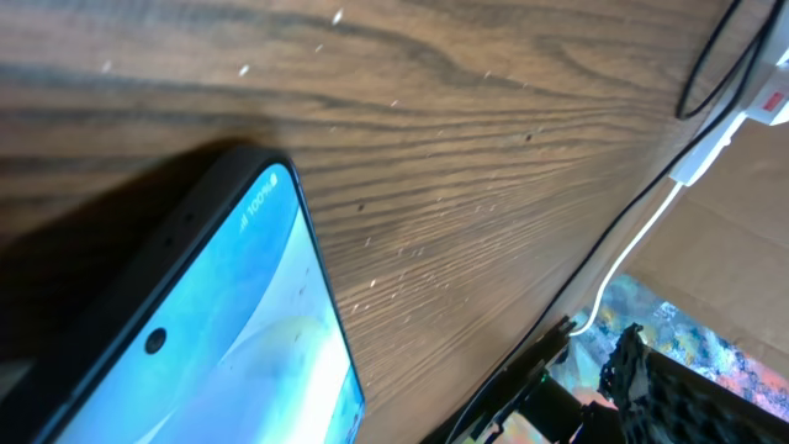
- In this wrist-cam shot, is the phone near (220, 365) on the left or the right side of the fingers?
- left
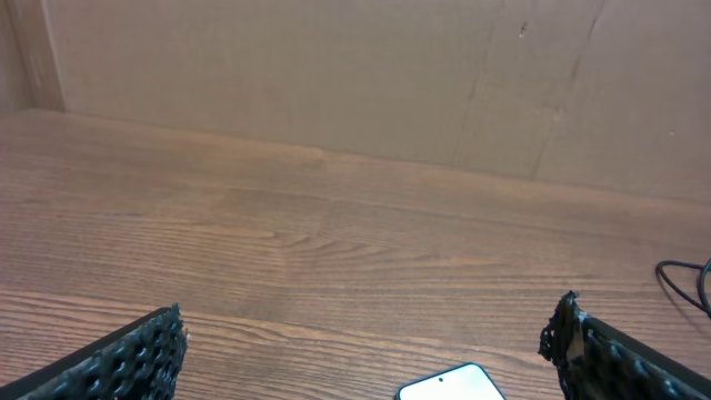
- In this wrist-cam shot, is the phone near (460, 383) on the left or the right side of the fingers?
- right
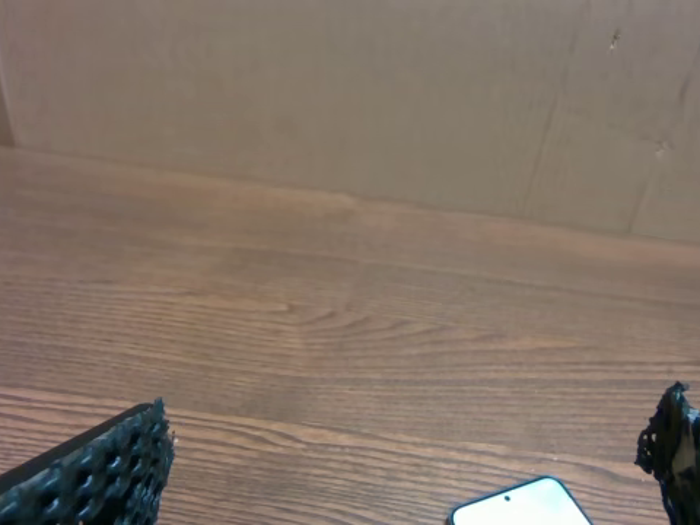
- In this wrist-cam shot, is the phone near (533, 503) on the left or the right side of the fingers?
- right
